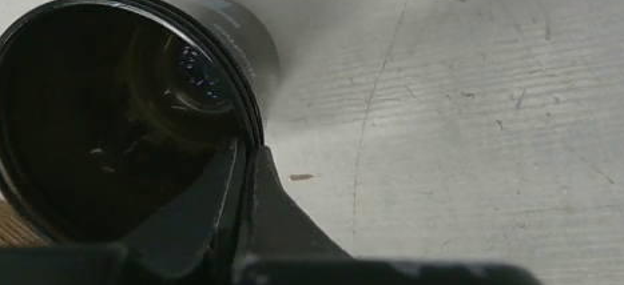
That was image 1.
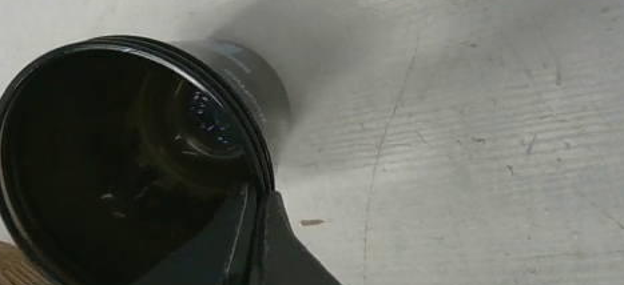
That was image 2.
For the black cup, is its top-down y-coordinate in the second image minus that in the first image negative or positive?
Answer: Positive
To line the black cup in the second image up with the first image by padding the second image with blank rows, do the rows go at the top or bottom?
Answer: Bottom
